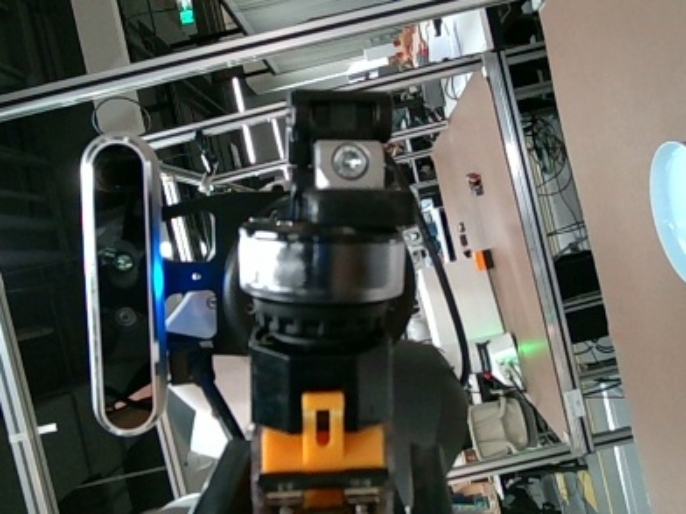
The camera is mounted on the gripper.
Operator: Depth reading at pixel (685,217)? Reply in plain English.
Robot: Pixel (685,217) sits about 80.5 cm away.
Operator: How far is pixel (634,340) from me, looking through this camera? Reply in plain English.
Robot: Around 114.9 cm.
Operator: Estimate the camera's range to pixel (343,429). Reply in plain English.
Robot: About 12.2 cm from the camera.
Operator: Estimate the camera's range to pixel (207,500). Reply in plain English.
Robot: Roughly 13.4 cm from the viewpoint.
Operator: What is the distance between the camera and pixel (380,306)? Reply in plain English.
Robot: The depth is 12.0 cm.
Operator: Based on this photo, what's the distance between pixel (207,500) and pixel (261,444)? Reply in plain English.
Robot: Looks like 2.0 cm.
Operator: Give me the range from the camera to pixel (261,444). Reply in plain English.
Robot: The camera is 12.4 cm from pixel (261,444).
